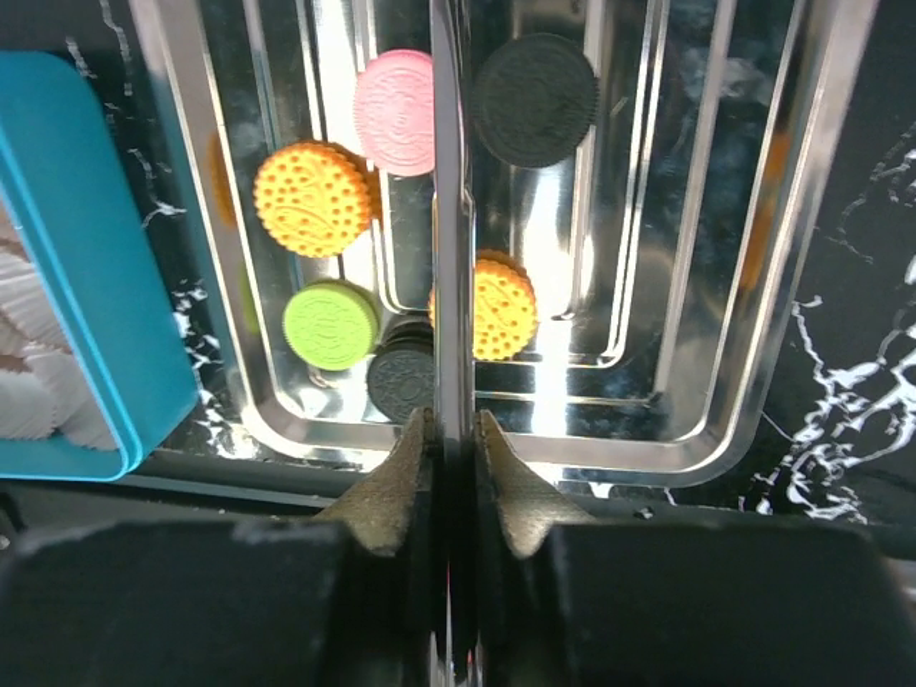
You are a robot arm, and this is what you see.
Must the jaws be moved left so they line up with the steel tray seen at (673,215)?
no
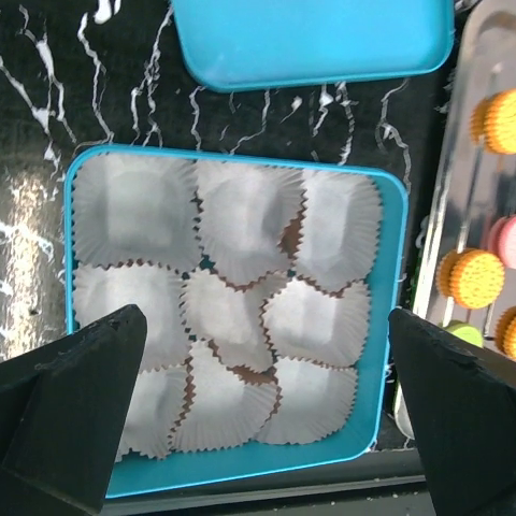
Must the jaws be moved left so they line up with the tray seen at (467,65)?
no
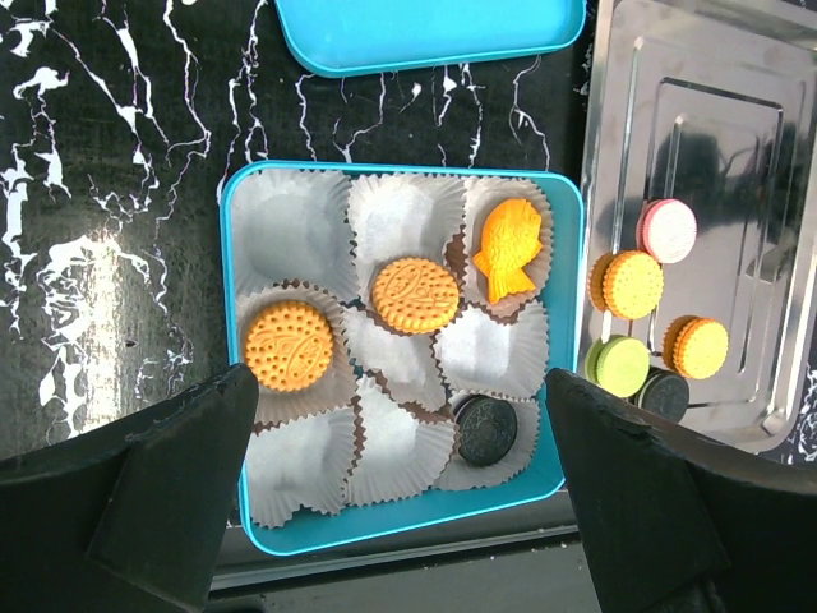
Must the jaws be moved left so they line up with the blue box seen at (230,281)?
yes
